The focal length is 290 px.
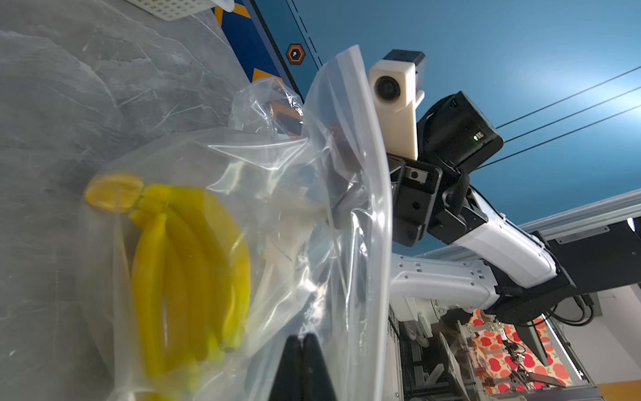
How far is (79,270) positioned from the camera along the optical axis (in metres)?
0.234

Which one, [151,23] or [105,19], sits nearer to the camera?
[105,19]

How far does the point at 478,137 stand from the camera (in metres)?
0.305

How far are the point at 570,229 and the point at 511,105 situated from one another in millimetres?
311

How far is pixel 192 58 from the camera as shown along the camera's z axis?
0.469m

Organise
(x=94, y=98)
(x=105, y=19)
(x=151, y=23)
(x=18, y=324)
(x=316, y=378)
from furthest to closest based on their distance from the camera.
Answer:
(x=151, y=23) → (x=105, y=19) → (x=94, y=98) → (x=18, y=324) → (x=316, y=378)

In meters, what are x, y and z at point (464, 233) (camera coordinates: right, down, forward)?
(0.174, 0.036, 0.370)

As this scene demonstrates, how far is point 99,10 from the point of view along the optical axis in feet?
1.072

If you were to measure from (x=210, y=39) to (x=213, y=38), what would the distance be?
0.010 m

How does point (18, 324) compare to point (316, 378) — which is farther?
point (18, 324)

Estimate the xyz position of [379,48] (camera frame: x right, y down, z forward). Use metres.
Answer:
(0.127, -0.312, 0.634)

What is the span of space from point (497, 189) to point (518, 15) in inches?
13.62

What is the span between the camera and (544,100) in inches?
24.77

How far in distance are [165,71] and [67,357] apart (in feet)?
1.113

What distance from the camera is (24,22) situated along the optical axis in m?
0.248

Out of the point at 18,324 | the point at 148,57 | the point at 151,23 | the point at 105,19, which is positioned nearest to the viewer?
the point at 18,324

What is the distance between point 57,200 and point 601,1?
0.862 meters

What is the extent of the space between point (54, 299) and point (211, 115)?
0.324 m

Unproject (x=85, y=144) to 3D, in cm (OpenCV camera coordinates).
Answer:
(-22.7, -5.1, 26.8)

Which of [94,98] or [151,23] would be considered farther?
[151,23]

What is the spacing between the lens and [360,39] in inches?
24.95

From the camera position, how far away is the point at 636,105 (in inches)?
23.89

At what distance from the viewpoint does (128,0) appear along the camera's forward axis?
1.200 ft
